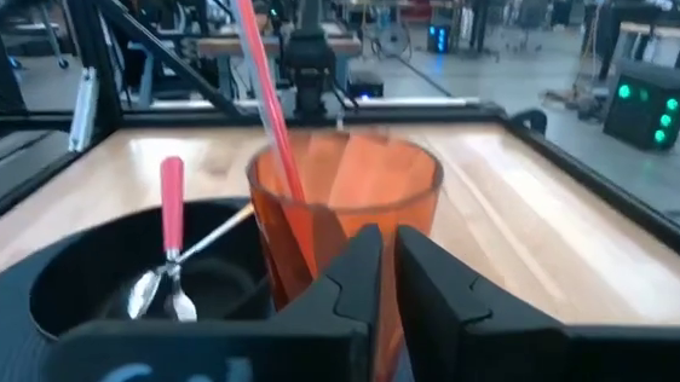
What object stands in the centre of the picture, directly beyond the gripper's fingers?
An orange translucent cup

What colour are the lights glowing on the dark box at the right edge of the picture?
The lights on the box are green.

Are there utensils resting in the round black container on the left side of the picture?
Yes, there are utensils resting in the round black container.

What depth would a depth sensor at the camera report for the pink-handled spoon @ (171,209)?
0.33 m

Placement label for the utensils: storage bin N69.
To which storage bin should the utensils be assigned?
Storage bin N69

